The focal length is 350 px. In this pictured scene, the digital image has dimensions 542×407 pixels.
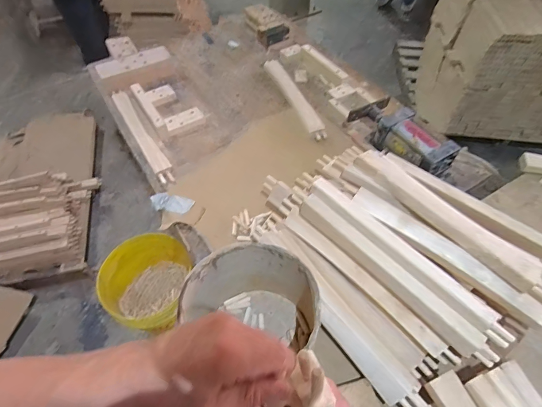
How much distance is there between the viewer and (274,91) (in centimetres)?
111.1

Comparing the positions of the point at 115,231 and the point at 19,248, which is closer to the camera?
the point at 19,248

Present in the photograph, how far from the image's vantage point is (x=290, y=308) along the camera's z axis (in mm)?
700

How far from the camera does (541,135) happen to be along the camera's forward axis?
5.783ft

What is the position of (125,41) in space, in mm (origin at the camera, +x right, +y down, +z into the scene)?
(-470, -523, 1144)

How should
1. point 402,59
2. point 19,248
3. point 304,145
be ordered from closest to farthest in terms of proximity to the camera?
point 304,145 < point 19,248 < point 402,59

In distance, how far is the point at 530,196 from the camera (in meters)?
0.852

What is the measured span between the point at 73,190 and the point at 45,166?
0.370m

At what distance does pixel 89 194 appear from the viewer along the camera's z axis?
5.557ft

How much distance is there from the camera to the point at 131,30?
179.4 centimetres

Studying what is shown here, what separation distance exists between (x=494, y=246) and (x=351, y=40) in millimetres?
2340

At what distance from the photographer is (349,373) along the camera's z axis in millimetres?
653

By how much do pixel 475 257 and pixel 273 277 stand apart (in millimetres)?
365

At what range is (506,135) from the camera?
1794 mm

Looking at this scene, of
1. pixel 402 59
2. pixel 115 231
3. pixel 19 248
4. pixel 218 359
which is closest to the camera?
pixel 218 359

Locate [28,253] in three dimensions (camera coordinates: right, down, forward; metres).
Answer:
(-0.985, 0.204, 1.439)

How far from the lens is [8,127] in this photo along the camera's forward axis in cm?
202.6

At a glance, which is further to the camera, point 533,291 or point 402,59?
point 402,59

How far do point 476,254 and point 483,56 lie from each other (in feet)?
4.294

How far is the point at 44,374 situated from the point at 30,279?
1.485 metres

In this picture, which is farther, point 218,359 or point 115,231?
point 115,231

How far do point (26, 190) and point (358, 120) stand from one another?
1.440m

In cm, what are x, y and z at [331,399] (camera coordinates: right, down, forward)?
(5.1, 16.6, 30.0)
